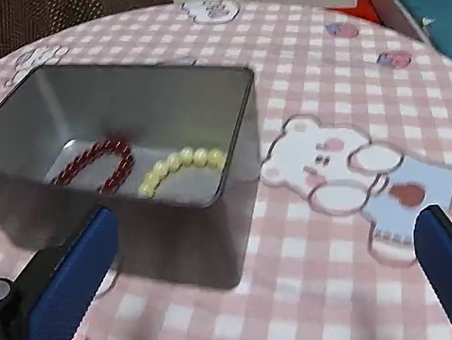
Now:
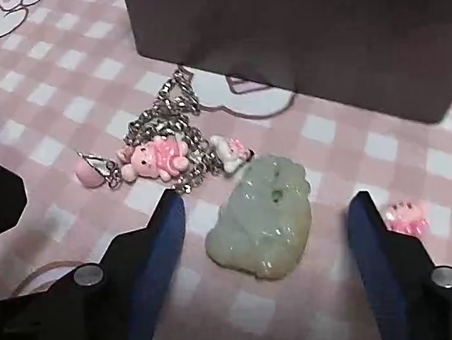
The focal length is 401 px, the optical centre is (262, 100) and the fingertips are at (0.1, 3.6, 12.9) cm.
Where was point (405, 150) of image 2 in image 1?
[198, 318]
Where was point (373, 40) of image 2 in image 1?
[157, 248]
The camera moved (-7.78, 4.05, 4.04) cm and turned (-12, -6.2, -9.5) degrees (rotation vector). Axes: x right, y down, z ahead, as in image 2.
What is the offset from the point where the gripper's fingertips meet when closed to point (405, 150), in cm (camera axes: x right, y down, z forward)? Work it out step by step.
Same point in image 1: (198, 318)
Lens distortion: too large to triangulate
Estimated depth ≈ 14.3 cm
Right of the camera ≈ 5.4 cm
Down from the camera ≈ 1.9 cm
Offset = (right, down, depth) - fingertips = (5.4, 1.9, 14.3) - (0.1, 3.6, 12.9) = (5.3, -1.7, 1.4) cm
Between the fingers? no
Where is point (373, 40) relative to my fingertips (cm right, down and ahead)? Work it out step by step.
Same point in image 1: (157, 248)
Lens distortion: too large to triangulate
Estimated depth ≈ 13.2 cm
Right of the camera = (x - centre x) × depth / focal length = (373 - 262) × 13.2 / 401 = 3.7 cm
Down from the camera = (y - centre y) × depth / focal length = (40 - 100) × 13.2 / 401 = -2.0 cm
Offset = (right, down, depth) - fingertips = (3.7, -2.0, 13.2) - (0.1, 3.6, 12.9) = (3.6, -5.6, 0.3) cm
Between the fingers? no
